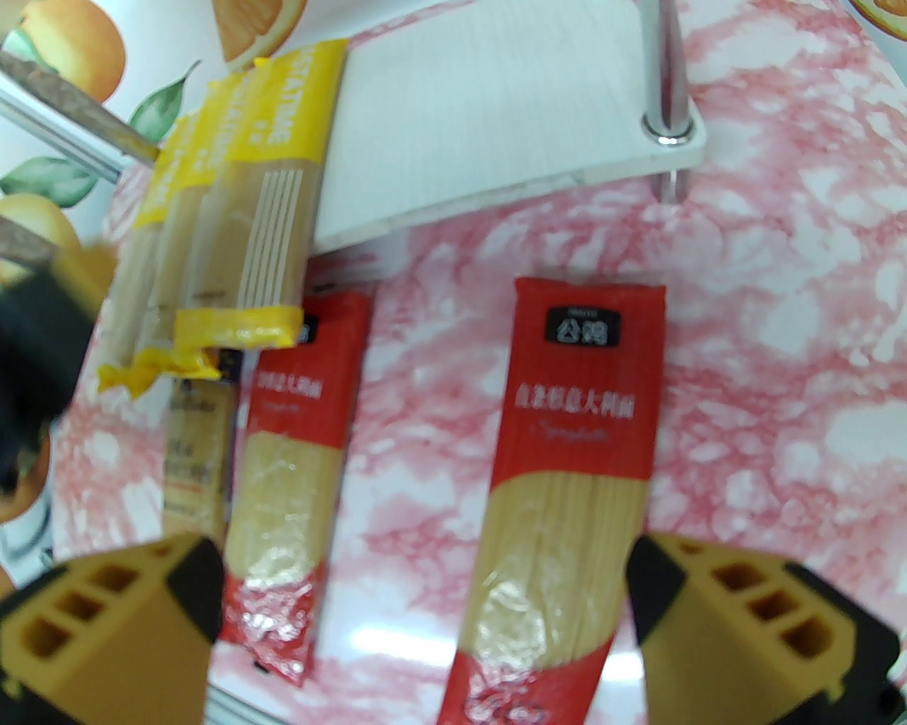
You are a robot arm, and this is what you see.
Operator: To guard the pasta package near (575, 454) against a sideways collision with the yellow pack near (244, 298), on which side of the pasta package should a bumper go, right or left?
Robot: Left.
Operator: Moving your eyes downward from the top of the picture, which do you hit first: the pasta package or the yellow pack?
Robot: The yellow pack.
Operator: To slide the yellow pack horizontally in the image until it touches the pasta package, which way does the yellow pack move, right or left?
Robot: Right.
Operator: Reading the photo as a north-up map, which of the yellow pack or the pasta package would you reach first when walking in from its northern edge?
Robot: The yellow pack.
